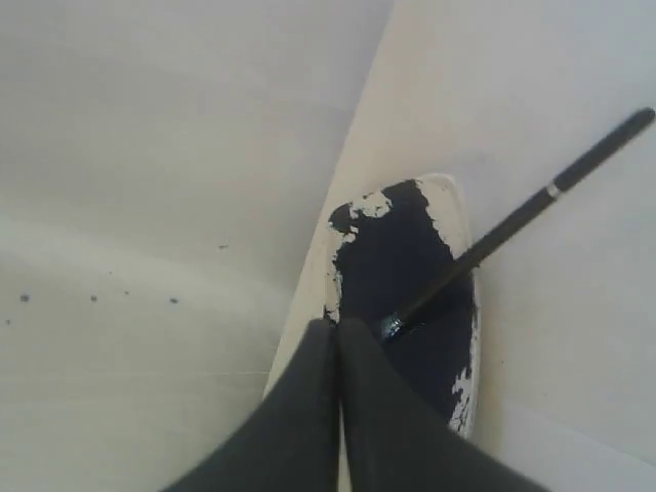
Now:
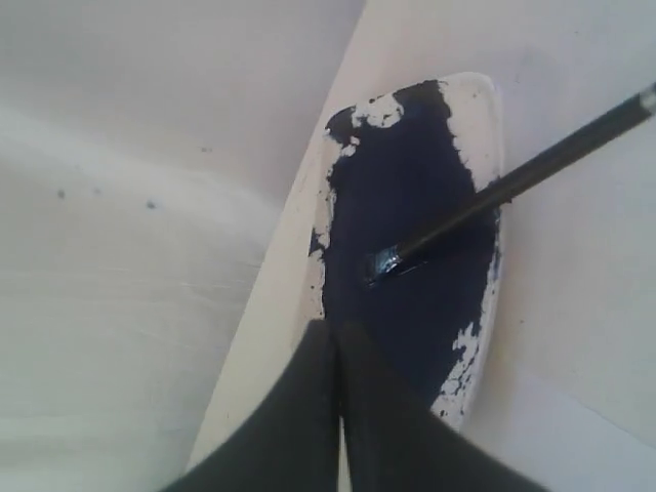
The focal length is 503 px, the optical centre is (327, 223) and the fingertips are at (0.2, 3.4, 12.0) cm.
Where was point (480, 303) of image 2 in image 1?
[469, 351]
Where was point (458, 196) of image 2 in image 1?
[441, 265]
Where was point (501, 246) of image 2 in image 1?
[477, 302]
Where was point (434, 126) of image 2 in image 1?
[416, 213]
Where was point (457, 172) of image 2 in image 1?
[438, 248]
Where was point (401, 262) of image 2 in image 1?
[403, 325]
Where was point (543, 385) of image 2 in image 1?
[525, 411]
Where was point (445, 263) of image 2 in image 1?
[438, 322]
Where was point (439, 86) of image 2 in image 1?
[416, 184]
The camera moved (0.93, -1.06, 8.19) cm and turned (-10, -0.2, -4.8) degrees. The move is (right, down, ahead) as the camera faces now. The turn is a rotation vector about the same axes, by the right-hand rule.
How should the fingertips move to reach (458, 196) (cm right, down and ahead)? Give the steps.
Match in image 1: (441, 265)
Lens distortion: small
Without the rotation = (441, 265) rotated by (10, 0.2, 4.8) degrees = (443, 187)
Shift in x = 443 - 458 = -15 px
Pixels from centre = 443 - 327 = 116 px
Depth = (focal length * move right - pixels from centre * move ahead) / shift = (503 * 0.93 - 116 * 8.19) / (-15) = (467.79 - 950.04) / (-15) = -482.25 / (-15) = 32.1 cm
Right of the camera = (x - centre x) * depth / focal length = (458 - 327) * 32.1 / 503 = 8.4 cm
Down from the camera = (y - centre y) * depth / focal length = (196 - 223) * 32.1 / 503 = -1.7 cm
Offset = (right, down, depth) - fingertips = (8.4, -1.7, 32.1) - (0.2, 3.4, 12.0) = (8.2, -5.1, 20.1) cm
Would closing now pinch that exact spot? no
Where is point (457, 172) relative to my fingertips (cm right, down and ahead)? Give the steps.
Match in image 1: (438, 248)
Lens distortion: small
Without the rotation = (438, 248) rotated by (10, 0.2, 4.8) degrees = (442, 169)
Shift in x = 442 - 457 = -15 px
Pixels from centre = 442 - 327 = 115 px
Depth = (focal length * move right - pixels from centre * move ahead) / shift = (503 * 0.93 - 115 * 8.19) / (-15) = (467.79 - 941.85) / (-15) = -474.06 / (-15) = 31.6 cm
Right of the camera = (x - centre x) * depth / focal length = (457 - 327) * 31.6 / 503 = 8.2 cm
Down from the camera = (y - centre y) * depth / focal length = (172 - 223) * 31.6 / 503 = -3.2 cm
Offset = (right, down, depth) - fingertips = (8.2, -3.2, 31.6) - (0.2, 3.4, 12.0) = (8.0, -6.6, 19.6) cm
Would closing now pinch that exact spot? no
